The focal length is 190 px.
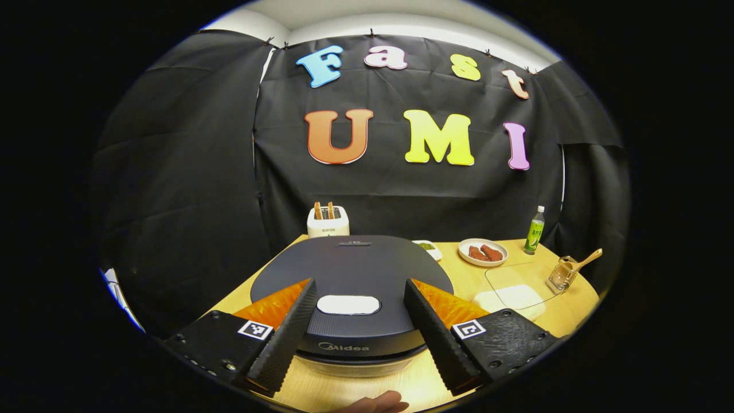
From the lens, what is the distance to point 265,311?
0.278 feet

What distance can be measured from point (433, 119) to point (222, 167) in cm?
99.7

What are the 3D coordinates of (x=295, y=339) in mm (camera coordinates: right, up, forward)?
(-42, -88, 76)

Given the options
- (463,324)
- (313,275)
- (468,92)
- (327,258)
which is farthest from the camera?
(468,92)

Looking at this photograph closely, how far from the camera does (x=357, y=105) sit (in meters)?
0.737

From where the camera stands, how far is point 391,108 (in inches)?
29.08

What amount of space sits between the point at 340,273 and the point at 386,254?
74 mm

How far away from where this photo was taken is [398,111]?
742mm

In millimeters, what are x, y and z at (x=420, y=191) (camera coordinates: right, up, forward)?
(247, 94, 816)

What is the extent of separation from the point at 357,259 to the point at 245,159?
2.634 feet

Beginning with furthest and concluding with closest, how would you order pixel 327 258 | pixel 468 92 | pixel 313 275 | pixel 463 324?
pixel 468 92 > pixel 327 258 > pixel 313 275 > pixel 463 324

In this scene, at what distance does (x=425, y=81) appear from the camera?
2.193 feet

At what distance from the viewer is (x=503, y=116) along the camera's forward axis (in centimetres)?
65.7

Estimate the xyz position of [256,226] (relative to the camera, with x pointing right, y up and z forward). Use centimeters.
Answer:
(-55.0, -9.7, 78.8)

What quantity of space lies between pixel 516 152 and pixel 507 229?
493 mm

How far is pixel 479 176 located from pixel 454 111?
15.51 inches

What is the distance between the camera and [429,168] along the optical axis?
2.615ft

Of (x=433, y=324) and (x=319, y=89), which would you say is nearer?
(x=433, y=324)

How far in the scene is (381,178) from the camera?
2.658 feet

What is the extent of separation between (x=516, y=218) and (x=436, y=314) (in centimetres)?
106.9

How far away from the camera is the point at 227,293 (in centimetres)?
60.3

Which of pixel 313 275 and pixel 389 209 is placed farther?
pixel 389 209

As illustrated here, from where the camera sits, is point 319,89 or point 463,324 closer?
point 463,324
